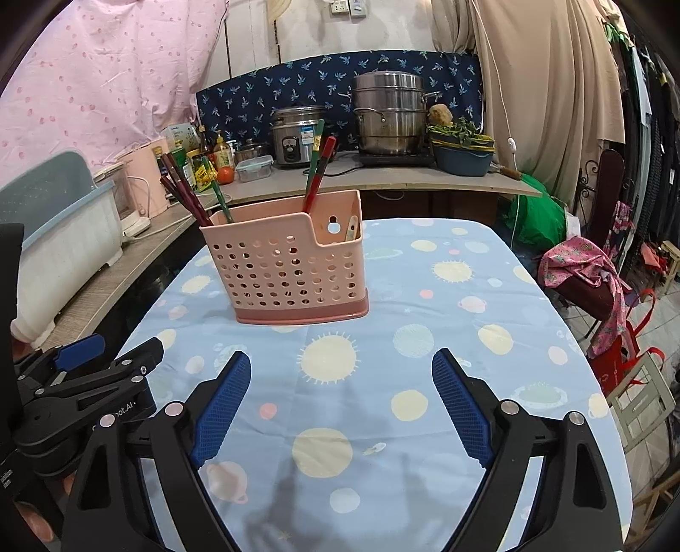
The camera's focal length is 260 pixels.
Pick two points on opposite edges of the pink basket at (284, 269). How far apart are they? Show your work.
Real size ≈ 16.0 cm
Opposite edges: (278, 199), (294, 324)
Size in the image = √((294 − 278)² + (324 − 199)²) = 126 px
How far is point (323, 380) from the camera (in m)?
0.27
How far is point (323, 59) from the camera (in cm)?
88.6
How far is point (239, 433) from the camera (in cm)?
21.9
